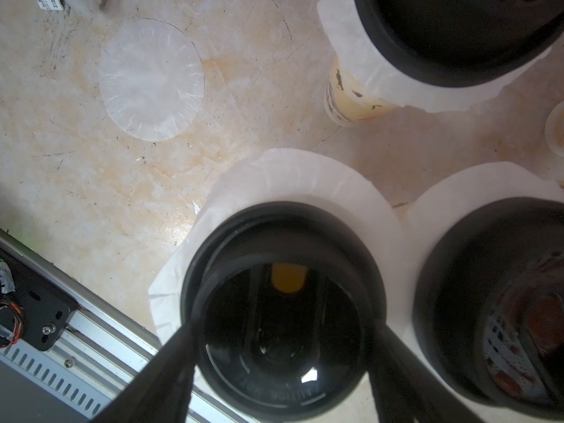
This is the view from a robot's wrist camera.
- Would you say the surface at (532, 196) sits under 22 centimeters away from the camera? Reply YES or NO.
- YES.
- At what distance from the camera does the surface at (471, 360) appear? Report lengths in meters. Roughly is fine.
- About 0.09 meters.
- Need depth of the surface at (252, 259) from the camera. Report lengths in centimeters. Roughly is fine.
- About 8 centimeters.
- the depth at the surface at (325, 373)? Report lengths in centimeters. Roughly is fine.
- About 9 centimeters.
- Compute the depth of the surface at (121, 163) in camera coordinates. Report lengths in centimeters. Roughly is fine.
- About 27 centimeters.
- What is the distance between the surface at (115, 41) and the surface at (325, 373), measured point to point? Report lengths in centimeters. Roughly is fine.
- About 35 centimeters.
